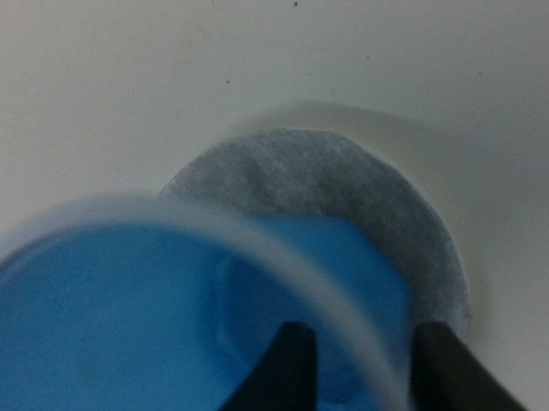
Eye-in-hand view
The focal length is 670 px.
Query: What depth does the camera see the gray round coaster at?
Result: 172 mm
